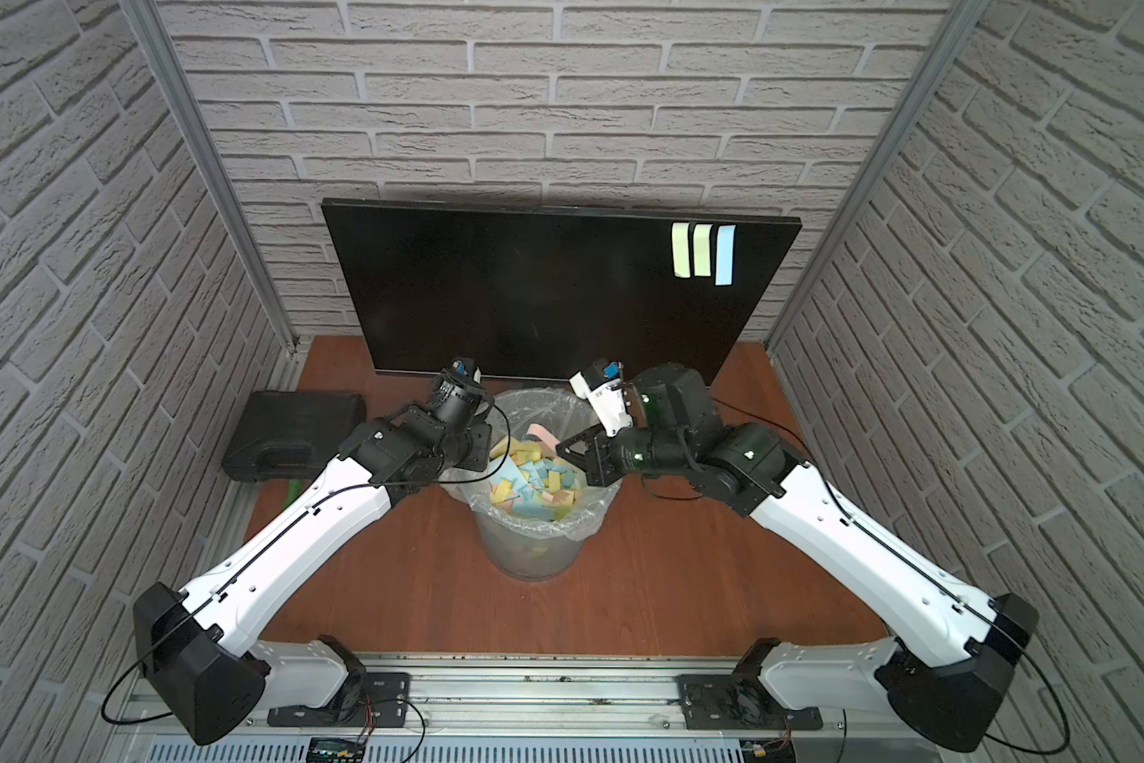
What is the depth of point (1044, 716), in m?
0.64
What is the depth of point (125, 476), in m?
0.73
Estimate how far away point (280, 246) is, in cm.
106.9
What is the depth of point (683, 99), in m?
0.84
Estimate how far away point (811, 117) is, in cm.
86.8
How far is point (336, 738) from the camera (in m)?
0.74
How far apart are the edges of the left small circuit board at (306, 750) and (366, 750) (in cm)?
8.9
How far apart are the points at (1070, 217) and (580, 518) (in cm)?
68.4
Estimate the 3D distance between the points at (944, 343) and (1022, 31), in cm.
41.4
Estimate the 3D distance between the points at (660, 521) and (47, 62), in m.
1.09
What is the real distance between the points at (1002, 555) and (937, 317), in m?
0.35
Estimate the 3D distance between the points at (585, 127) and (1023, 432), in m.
0.77
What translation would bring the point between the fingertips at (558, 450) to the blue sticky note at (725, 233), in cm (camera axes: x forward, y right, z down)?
-5.6, 20.7, -28.3
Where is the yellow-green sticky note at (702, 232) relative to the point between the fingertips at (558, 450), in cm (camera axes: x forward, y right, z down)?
-5.0, 17.9, -28.6
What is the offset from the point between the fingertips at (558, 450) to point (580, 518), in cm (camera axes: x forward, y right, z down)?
-4.5, 2.3, 8.3
